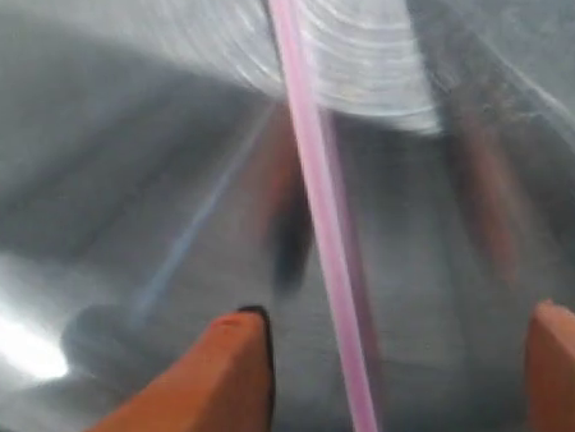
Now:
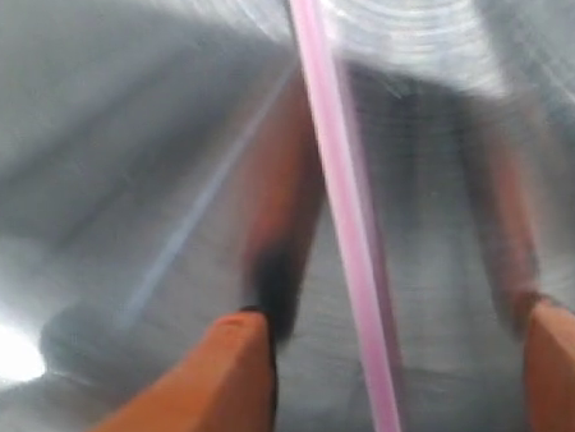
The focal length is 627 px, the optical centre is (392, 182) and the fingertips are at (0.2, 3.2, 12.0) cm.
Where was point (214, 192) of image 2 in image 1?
[210, 205]
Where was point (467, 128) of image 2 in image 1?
[434, 142]
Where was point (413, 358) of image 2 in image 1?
[393, 351]
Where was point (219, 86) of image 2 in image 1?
[215, 110]
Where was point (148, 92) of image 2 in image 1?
[153, 117]
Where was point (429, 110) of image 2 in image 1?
[400, 129]
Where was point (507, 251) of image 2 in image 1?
[480, 248]
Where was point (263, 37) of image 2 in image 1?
[254, 67]
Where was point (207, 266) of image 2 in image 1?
[208, 271]
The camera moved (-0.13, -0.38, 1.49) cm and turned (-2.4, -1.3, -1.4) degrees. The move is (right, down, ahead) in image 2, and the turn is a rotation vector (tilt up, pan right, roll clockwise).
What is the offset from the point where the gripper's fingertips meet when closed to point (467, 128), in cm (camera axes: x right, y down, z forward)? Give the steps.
Match in image 1: (434, 142)
Lens distortion: small
Corrected for the turn = (434, 142) rotated by (2.4, 1.3, 1.4) degrees = (450, 117)
Parallax in x = 450 − 467 = -17 px
Pixels from centre = 450 − 392 = 58 px
Depth = (focal length × move right − pixels from centre × move ahead) ÷ parallax = (627 × (-0.13) − 58 × 1.49) ÷ (-17) = (-81.51 − 86.42) ÷ (-17) = -167.93 ÷ (-17) = 9.9 cm
Right of the camera = (x − centre x) × depth ÷ focal length = (467 − 392) × 9.9 ÷ 627 = 1.2 cm
Down from the camera = (y − centre y) × depth ÷ focal length = (128 − 182) × 9.9 ÷ 627 = -0.9 cm
From the fingertips = (right, down, depth) − fingertips = (1.2, -0.9, 9.9) − (0.2, 3.2, 12.0) = (1.0, -4.1, -2.1) cm
Between the fingers? no
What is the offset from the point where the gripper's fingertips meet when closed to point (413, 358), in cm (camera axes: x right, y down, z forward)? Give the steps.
Match in image 1: (393, 351)
Lens distortion: small
Corrected for the turn = (393, 351) rotated by (2.4, 1.3, 1.4) degrees = (403, 323)
Parallax in y = 323 − 358 = -35 px
Pixels from centre = 323 − 182 = 141 px
Depth = (focal length × move down − pixels from centre × move ahead) ÷ parallax = (627 × (-0.38) − 141 × 1.49) ÷ (-35) = (-238.26 − 210.09) ÷ (-35) = -448.35 ÷ (-35) = 12.8 cm
Right of the camera = (x − centre x) × depth ÷ focal length = (413 − 392) × 12.8 ÷ 627 = 0.4 cm
Down from the camera = (y − centre y) × depth ÷ focal length = (358 − 182) × 12.8 ÷ 627 = 3.6 cm
From the fingertips = (right, down, depth) − fingertips = (0.4, 3.6, 12.8) − (0.2, 3.2, 12.0) = (0.2, 0.4, 0.8) cm
Between the fingers? maybe
